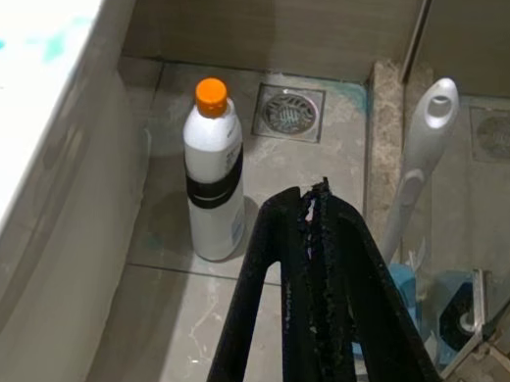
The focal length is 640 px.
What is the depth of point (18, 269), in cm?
44.0
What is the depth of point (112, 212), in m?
0.76
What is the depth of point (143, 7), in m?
0.94
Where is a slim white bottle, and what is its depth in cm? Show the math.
Location: (214, 128)
Endpoints: (185, 170), (241, 168)
Span in the image = sqrt((241 - 185)^2 + (170 - 168)^2) = 56 px
Physical span: about 6.1 cm
Depth = focal length * physical span / span in the image = 640 * 6.1 / 56 = 69.7 cm
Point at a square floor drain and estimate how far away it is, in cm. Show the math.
Location: (287, 106)
Endpoints: (256, 108), (321, 117)
Span in the image = sqrt((321 - 256)^2 + (117 - 108)^2) = 66 px
Physical span: about 10.0 cm
Depth = focal length * physical span / span in the image = 640 * 10.0 / 66 = 97.0 cm
